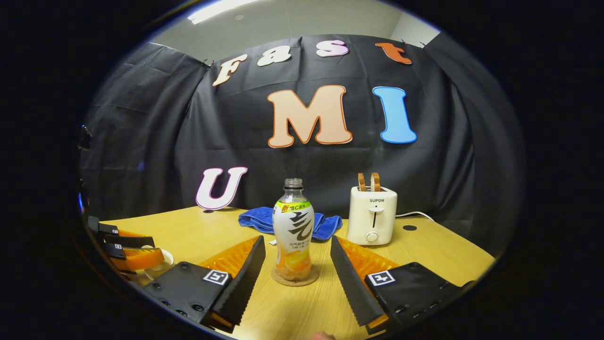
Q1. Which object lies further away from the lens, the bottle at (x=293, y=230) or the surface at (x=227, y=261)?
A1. bottle at (x=293, y=230)

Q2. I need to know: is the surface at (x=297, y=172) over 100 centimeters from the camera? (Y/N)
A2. N

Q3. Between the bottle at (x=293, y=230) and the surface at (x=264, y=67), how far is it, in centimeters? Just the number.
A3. 99.4

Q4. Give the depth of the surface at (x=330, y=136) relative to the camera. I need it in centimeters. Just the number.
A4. 62.4

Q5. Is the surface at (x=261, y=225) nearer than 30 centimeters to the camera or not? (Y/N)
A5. N

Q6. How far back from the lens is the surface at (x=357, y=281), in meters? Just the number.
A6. 0.066

